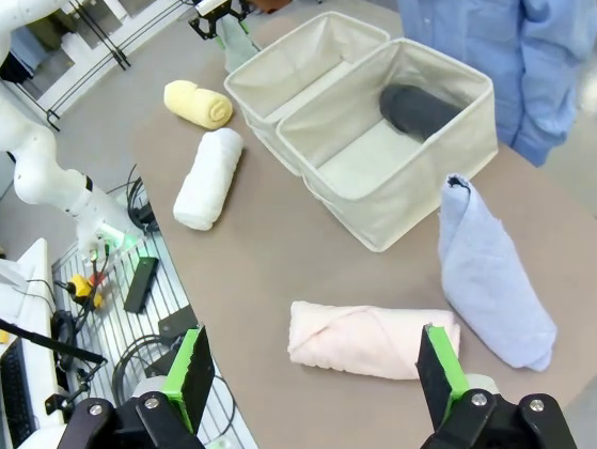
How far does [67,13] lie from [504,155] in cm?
430.1

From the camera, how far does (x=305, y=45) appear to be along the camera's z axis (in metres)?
0.762

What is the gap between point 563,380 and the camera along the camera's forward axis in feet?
1.257

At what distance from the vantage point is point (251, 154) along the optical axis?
31.23 inches

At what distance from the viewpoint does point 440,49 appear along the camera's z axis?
0.692 metres

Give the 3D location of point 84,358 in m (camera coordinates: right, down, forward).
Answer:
(-0.460, 0.285, 0.708)

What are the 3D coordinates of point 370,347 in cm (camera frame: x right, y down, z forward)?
(8.5, 14.7, 43.9)

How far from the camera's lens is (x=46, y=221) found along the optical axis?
109.07 inches

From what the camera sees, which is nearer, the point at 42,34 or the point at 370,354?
the point at 370,354

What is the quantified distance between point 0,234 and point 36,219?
803 mm

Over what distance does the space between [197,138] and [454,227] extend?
689mm

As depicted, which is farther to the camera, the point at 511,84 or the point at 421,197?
the point at 511,84

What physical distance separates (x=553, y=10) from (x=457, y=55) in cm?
23.8

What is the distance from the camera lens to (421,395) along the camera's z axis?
451 mm

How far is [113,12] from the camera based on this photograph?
11.078 feet

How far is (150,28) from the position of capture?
3.708 metres

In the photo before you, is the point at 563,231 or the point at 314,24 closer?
the point at 563,231
